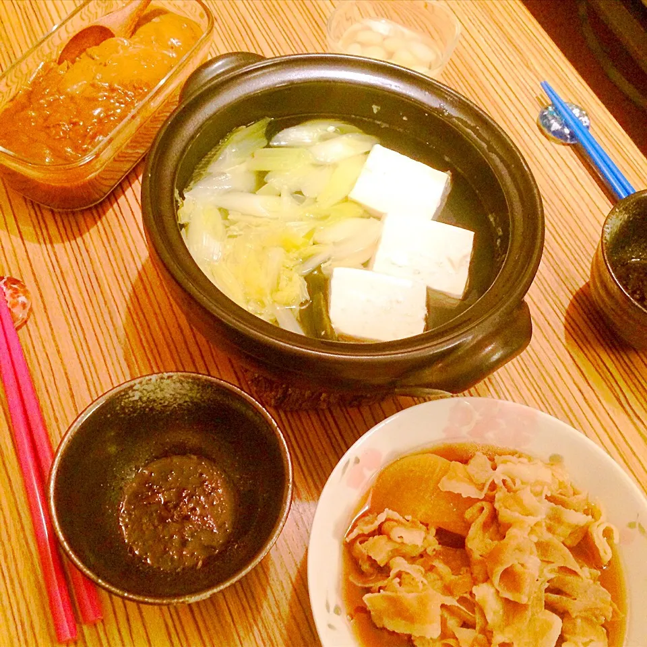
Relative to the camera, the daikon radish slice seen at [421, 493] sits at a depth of 18.1 inches.
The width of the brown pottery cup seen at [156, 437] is 5.1 inches.
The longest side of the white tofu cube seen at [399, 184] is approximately 2.2 inches.
